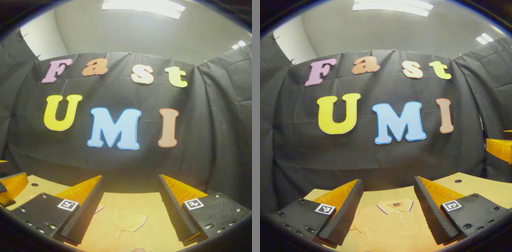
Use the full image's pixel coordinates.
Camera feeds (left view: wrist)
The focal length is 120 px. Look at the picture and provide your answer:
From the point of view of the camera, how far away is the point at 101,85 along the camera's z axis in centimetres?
71.7

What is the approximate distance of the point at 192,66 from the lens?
0.77 meters

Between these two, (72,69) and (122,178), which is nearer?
(122,178)

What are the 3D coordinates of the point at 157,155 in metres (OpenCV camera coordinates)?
(0.202, 0.215, 0.683)

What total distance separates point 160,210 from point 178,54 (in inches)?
69.90

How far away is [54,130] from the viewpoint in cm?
66.1

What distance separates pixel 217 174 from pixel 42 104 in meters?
1.42

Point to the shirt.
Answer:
(109, 227)

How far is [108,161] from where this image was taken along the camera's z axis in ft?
2.19

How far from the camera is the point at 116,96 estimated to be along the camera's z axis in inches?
27.94

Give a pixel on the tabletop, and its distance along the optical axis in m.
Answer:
(151, 206), 0.403 m

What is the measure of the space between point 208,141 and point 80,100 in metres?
0.97

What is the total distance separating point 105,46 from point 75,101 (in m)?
1.00

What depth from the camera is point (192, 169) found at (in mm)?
649

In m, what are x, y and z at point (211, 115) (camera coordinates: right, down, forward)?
(0.646, -0.098, 0.664)

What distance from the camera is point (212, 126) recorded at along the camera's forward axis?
655mm

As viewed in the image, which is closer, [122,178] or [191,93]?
[122,178]

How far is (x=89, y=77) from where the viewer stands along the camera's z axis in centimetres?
71.9
